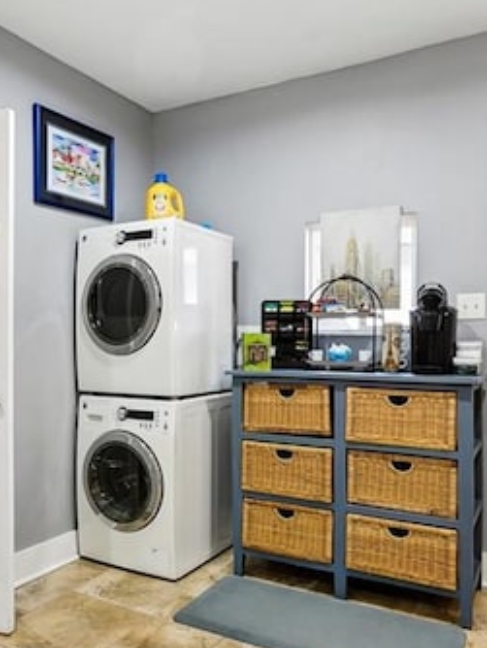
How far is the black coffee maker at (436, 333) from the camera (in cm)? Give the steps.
Edges: (433, 282), (433, 373)
Real span ≈ 38.4 cm
Span in the image = 373 - 282 = 91 px
Focal length ≈ 570 px
Distance = focal length × real span / span in the image = 570 × 38.4 / 91 = 240.5 cm
